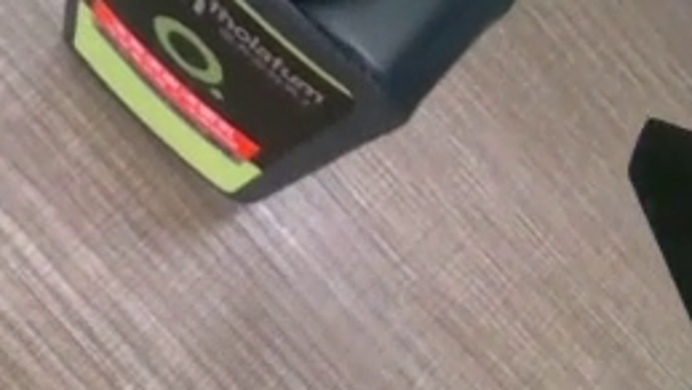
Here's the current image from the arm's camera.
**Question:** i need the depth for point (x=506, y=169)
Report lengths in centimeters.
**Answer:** About 25 centimeters.

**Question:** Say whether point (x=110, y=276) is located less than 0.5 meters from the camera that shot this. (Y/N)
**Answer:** Y

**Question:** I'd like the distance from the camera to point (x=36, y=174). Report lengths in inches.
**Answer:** It's about 8 inches away.

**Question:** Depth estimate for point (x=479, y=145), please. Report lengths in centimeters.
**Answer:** About 25 centimeters.

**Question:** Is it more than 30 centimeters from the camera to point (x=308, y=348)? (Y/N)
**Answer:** N

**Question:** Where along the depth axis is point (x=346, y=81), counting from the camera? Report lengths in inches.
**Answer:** Looks like 5 inches.

